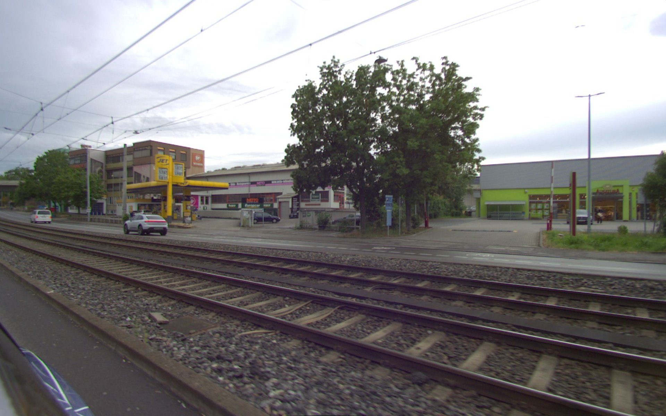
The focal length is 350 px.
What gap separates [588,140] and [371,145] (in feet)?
42.8

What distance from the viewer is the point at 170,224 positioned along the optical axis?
26391mm

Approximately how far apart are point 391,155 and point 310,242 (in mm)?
7454

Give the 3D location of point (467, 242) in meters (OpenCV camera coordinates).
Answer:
(7.84, 1.93, 19.37)

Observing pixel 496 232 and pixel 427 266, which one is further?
pixel 496 232

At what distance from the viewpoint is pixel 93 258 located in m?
13.8

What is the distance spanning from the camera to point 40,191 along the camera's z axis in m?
75.1

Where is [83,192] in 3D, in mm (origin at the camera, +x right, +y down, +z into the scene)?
(-42302, -2339, 60015)

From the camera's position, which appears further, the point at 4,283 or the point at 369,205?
the point at 369,205

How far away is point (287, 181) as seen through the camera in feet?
222

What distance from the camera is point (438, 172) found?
853 inches

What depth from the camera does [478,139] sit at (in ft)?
77.5

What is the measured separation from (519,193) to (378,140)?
33.8m

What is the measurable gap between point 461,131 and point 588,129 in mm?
7183

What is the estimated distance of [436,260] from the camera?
457 inches

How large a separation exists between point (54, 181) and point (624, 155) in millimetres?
101272

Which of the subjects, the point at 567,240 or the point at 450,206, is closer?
the point at 567,240

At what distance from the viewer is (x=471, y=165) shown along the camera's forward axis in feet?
78.1

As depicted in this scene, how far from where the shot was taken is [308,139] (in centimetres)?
2149

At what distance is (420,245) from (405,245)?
2.74 feet

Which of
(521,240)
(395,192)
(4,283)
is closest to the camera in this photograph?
(4,283)

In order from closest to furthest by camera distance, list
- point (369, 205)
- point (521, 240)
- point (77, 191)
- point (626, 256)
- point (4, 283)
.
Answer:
point (4, 283) < point (626, 256) < point (521, 240) < point (369, 205) < point (77, 191)

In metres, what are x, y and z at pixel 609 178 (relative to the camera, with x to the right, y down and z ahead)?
(34.39, -3.32, 42.20)
